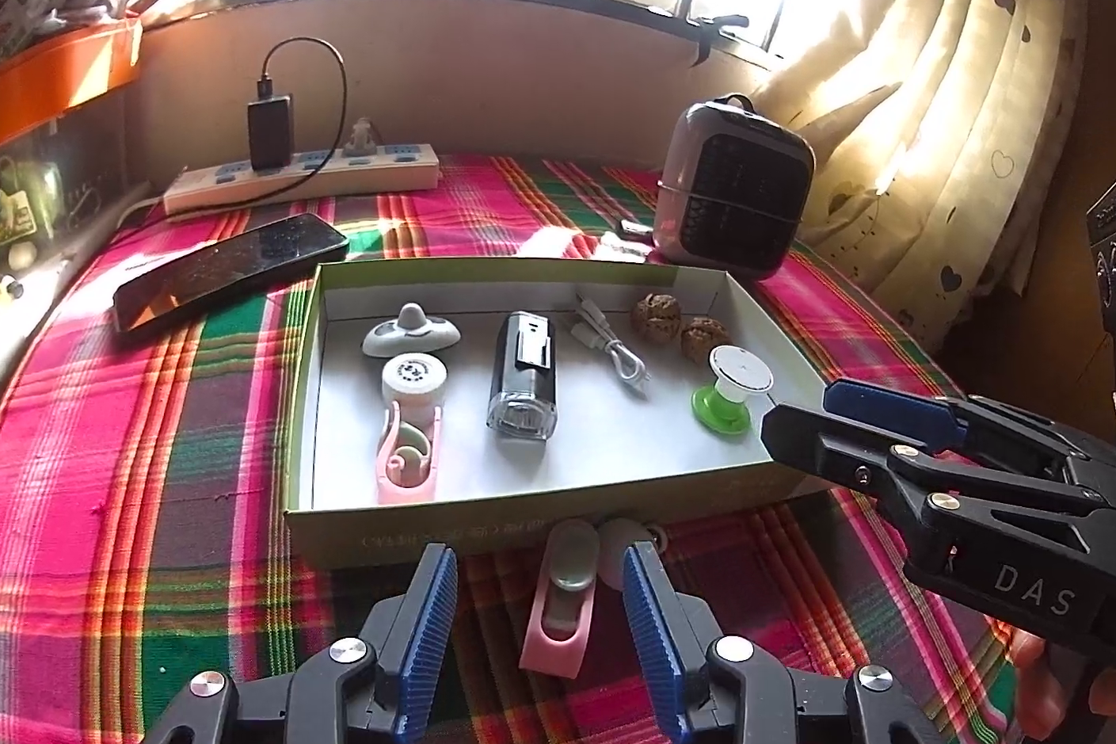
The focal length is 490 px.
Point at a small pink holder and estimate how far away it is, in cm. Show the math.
Pixel: (558, 631)
Edge pixels: (536, 591), (592, 603)
Apparent size = √((592 − 536)² + (603 − 591)²) = 57 px
Physical size ≈ 1.7 cm
Depth = focal length × physical size ÷ apparent size = 490 × 1.7 ÷ 57 = 14.6 cm
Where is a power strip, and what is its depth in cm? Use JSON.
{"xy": [399, 166], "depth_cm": 36.0}
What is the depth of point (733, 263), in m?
0.34
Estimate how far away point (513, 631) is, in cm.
14.9
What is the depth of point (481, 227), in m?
0.34
